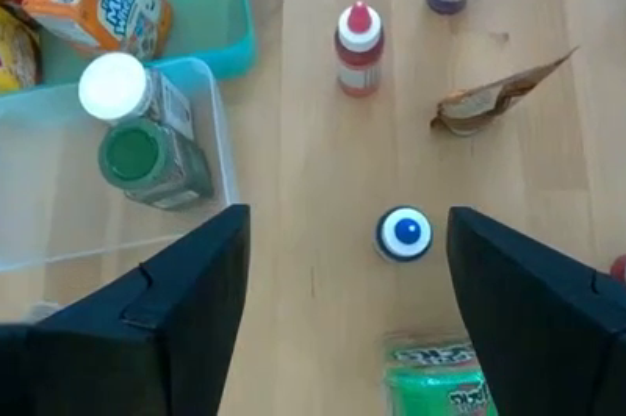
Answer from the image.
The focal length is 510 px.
Question: Reading the photo row by row from the bottom, which of the small red-capped bottle @ [360, 24] or the green packet @ [437, 385] would you reach first?
Answer: the green packet

Question: Which word wrongly describes where the green jar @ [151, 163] is relative to the small red-capped bottle @ [360, 24], right or left?
Answer: right

Question: If a tag for the gripper must sit beside it facing away from the green jar, should it go on the gripper's left or right side?
Answer: right

